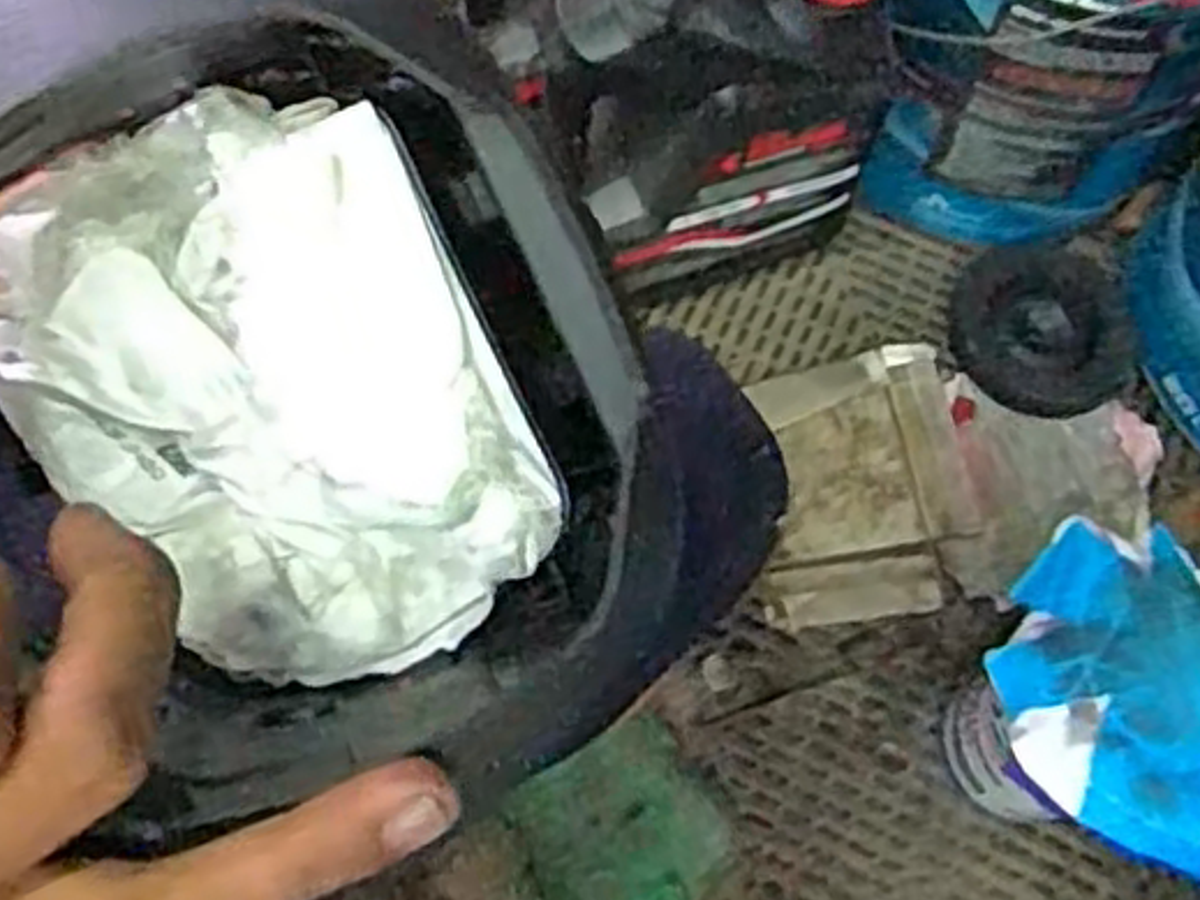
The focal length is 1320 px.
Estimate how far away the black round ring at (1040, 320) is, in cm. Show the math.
Opposite edges: (944, 333), (1133, 333)
Real span ≈ 12.7 cm
Span in the image = 1133 − 944 = 189 px
Distance from the camera = focal length × real span / span in the image = 1320 × 12.7 / 189 = 88.7 cm
